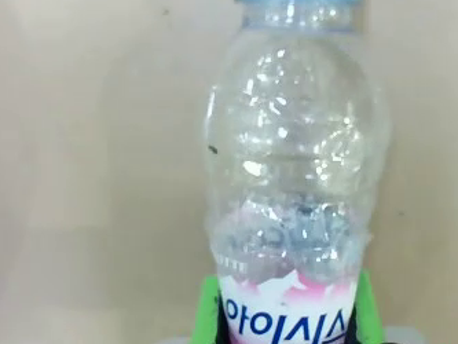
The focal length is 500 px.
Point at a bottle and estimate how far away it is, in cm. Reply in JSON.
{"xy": [296, 112], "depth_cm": 10.6}
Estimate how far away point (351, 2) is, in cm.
11.1
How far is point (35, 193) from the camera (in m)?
0.18
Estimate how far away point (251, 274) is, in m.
0.11
